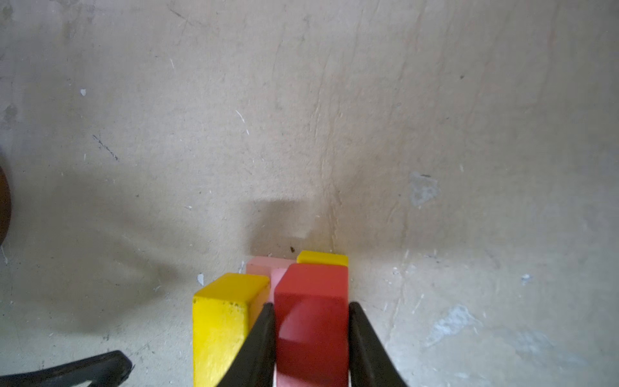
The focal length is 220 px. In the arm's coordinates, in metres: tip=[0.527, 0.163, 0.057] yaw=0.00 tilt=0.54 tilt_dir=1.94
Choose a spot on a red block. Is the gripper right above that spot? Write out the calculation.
Red block: at (310, 313)
Spot straight below the gripper: (306, 316)
Error right in the image ≈ 0.005 m
Error up in the image ≈ 0.008 m
Image right, in the arm's axes = (cos(yaw), sin(yaw)) = (cos(0.00), sin(0.00)) = (1.000, 0.000)
Image up, in the arm's axes = (-sin(yaw), cos(yaw)) = (0.000, 1.000)
Move = error right * image right + error up * image up = 0.005 * (1.000, 0.000) + 0.008 * (0.000, 1.000) = (0.005, 0.008) m
Goal = tip + move = (0.527, 0.163) + (0.005, 0.008) = (0.532, 0.171) m
Distance to move = sqrt(0.005^2 + 0.008^2) = 0.009 m
Lined up (within 0.02 m)? 0.009 < 0.02, so yes
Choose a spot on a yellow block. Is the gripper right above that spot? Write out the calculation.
Yellow block: at (229, 302)
Spot straight below the gripper: (306, 316)
Error right in the image ≈ -0.034 m
Error up in the image ≈ 0.005 m
Image right, in the arm's axes = (cos(yaw), sin(yaw)) = (cos(0.00), sin(0.00)) = (1.000, 0.000)
Image up, in the arm's axes = (-sin(yaw), cos(yaw)) = (0.000, 1.000)
Move = error right * image right + error up * image up = -0.034 * (1.000, 0.000) + 0.005 * (0.000, 1.000) = (-0.034, 0.005) m
Goal = tip + move = (0.527, 0.163) + (-0.034, 0.005) = (0.493, 0.168) m
Distance to move = sqrt((-0.034)^2 + 0.005^2) = 0.034 m
Lined up (within 0.02 m)? 0.034 >= 0.02, so no
